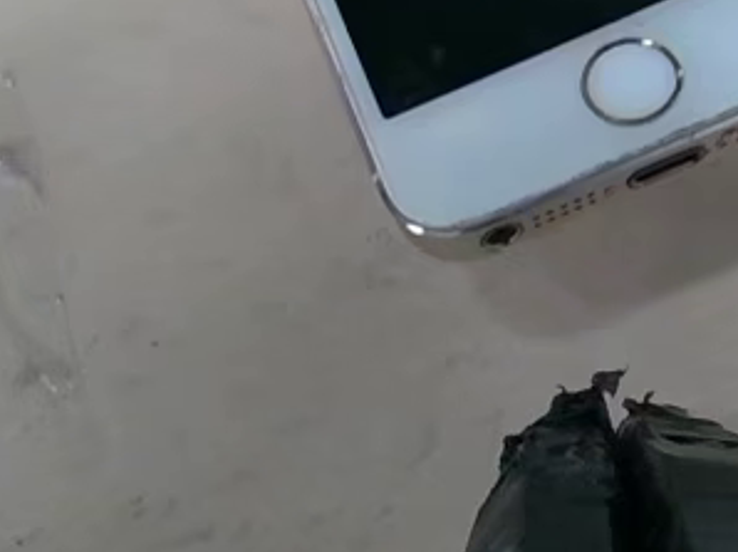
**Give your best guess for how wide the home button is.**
1.1 cm

